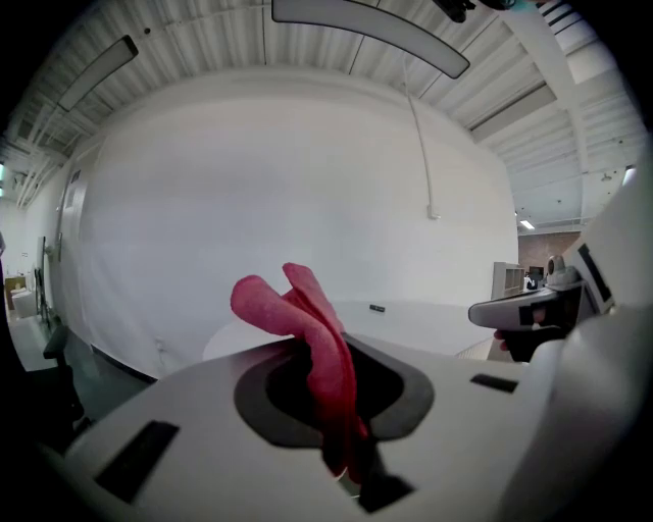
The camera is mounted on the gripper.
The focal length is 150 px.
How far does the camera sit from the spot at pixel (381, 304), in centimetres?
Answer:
~75.4 cm.
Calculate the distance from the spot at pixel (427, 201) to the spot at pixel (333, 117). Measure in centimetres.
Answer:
~78.6 cm.
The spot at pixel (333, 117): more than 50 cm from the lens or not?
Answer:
Yes.
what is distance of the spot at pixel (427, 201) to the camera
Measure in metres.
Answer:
~0.859 m.
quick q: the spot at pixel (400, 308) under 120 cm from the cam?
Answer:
Yes.
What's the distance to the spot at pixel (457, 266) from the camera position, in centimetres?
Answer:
~92.8 cm.
